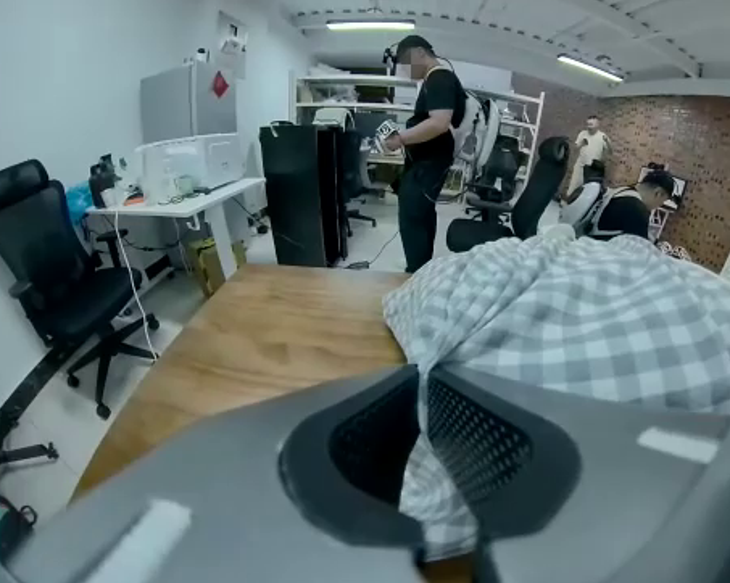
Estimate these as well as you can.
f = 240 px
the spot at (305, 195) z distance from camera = 4.7 ft
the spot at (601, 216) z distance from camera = 3.2 ft
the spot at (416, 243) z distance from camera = 4.6 ft
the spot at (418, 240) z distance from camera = 4.6 ft
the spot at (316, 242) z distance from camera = 5.2 ft
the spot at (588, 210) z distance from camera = 3.4 ft
